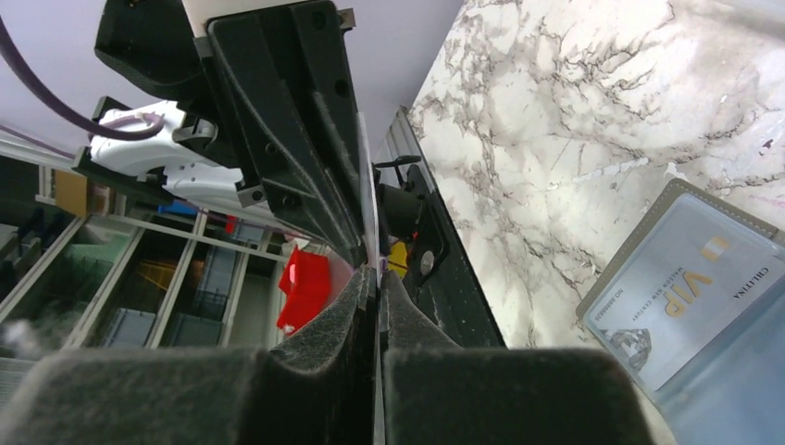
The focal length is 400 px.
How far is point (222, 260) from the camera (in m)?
2.918
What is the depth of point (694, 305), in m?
0.196
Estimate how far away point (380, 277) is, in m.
0.131
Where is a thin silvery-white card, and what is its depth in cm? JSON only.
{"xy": [702, 268], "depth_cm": 19.6}
